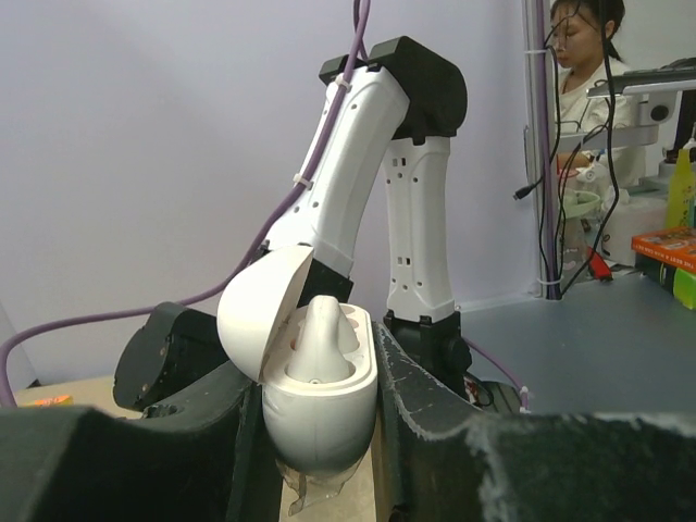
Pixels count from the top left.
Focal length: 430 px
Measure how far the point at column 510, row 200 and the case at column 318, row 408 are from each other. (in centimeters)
73.6
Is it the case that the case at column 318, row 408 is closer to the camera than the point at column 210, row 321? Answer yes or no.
Yes
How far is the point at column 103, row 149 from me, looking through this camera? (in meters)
0.725
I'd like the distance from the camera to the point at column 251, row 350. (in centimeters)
9.0
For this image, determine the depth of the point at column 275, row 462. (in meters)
0.095
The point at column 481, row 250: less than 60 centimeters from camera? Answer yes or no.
No
